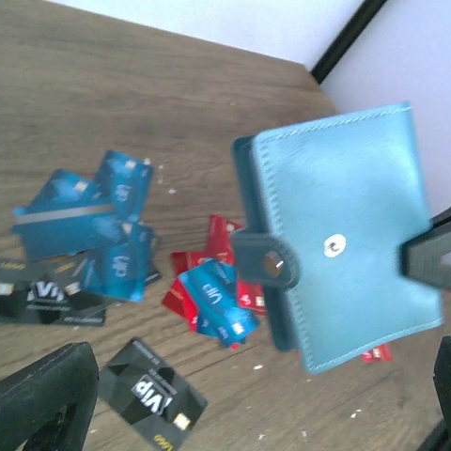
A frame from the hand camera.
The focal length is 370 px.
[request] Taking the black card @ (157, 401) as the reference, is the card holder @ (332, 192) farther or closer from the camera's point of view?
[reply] closer
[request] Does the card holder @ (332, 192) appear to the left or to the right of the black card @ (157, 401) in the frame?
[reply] right
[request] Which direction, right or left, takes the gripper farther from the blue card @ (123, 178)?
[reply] right
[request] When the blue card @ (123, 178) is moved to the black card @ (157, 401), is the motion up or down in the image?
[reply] down
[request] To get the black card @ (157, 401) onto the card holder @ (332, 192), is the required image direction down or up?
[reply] up
